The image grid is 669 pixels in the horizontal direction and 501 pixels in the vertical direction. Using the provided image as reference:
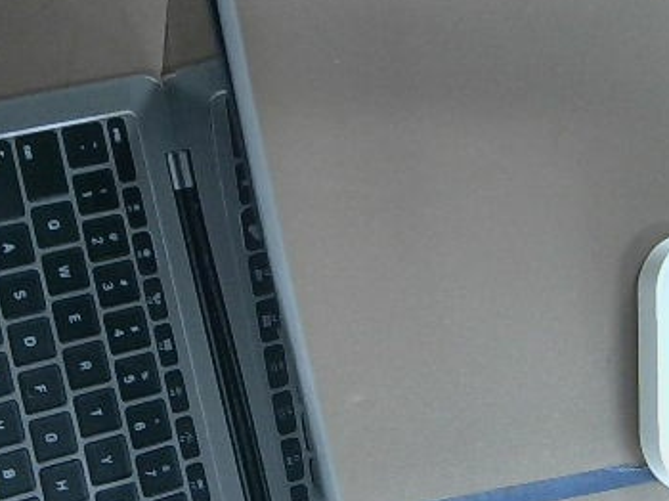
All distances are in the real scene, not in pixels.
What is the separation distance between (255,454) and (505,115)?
18.7 centimetres

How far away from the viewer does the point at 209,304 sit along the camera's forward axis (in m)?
0.36

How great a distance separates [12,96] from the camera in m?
0.35

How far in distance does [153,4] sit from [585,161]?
209 mm

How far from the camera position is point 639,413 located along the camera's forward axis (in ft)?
1.39

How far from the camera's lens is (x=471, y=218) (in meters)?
0.41

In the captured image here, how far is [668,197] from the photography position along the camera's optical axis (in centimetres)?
43.3

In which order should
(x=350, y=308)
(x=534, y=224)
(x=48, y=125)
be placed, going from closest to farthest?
1. (x=48, y=125)
2. (x=350, y=308)
3. (x=534, y=224)

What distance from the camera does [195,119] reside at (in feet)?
1.13

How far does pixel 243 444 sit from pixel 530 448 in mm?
131

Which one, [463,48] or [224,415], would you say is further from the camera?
[463,48]

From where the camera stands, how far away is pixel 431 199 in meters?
0.40

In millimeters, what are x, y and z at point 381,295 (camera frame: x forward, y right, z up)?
(392, 20, -19)

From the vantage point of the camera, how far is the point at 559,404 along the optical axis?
41.4 cm

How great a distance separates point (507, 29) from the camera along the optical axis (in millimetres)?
413

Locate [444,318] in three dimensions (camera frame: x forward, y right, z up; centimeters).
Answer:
(40.0, 4.8, -3.0)

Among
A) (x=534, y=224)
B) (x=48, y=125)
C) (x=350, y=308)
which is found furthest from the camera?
(x=534, y=224)

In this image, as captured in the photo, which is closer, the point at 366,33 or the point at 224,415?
the point at 224,415

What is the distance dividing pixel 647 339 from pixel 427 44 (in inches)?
6.58

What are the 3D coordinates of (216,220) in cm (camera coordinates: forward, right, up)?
(36.7, -4.9, 1.2)

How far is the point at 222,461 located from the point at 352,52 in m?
0.18

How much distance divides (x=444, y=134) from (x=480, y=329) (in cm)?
8.8

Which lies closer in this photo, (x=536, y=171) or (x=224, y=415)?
(x=224, y=415)
